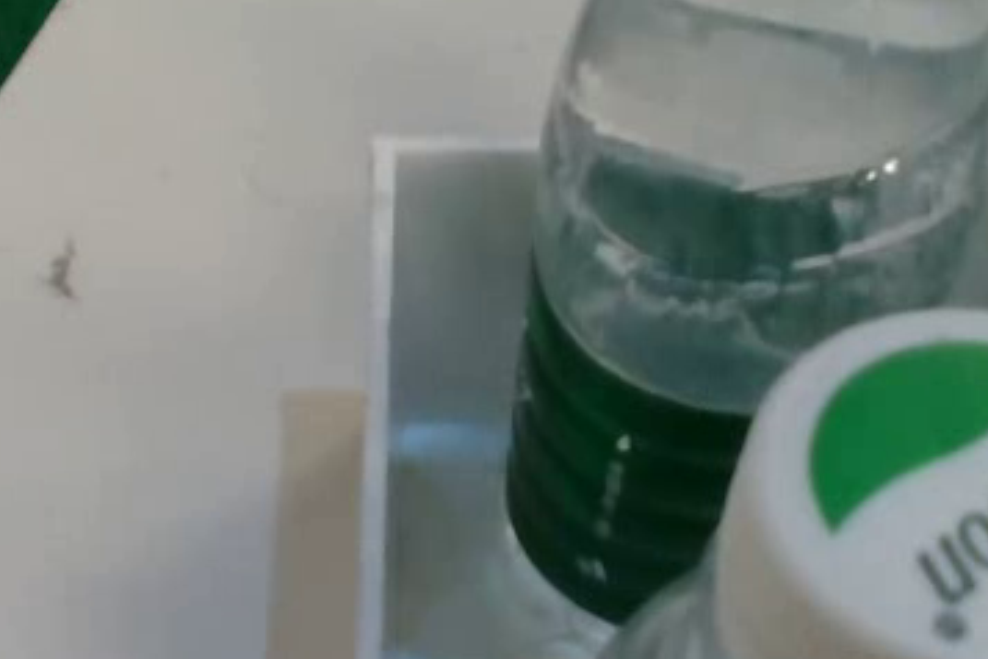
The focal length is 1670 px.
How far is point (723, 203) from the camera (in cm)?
20.9
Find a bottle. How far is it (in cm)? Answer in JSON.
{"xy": [770, 131], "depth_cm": 20.3}
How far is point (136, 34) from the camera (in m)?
0.435
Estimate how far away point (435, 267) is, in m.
0.310
